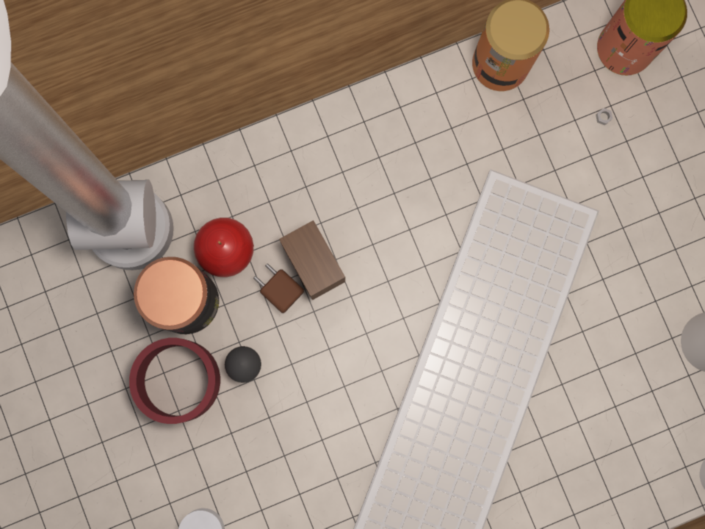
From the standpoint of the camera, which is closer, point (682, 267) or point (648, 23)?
point (648, 23)

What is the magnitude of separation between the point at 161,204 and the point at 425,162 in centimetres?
29.9

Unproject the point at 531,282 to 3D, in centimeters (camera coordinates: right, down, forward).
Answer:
(19.8, 2.0, 112.6)

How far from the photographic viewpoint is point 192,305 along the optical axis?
3.358 feet

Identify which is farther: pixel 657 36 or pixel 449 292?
pixel 449 292

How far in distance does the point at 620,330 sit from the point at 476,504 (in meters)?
0.25

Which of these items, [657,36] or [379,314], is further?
[379,314]

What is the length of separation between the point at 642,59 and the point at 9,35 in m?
0.72

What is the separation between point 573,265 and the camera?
3.702 feet

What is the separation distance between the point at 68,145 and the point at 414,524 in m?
0.56

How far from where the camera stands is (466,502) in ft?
3.60

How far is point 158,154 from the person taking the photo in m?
2.05

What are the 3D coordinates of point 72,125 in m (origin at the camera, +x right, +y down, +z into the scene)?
(-0.566, -0.281, 2.056)

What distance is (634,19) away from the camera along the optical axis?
105.0 centimetres

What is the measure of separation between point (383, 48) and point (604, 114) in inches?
38.62

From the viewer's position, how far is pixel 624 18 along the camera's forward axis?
1.06 meters

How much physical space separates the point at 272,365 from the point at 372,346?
0.11 metres

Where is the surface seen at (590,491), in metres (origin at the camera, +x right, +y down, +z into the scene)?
(0.261, 0.249, 1.113)

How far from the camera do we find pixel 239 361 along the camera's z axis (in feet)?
3.57

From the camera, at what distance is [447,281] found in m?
1.13

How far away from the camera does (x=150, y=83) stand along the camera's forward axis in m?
2.07
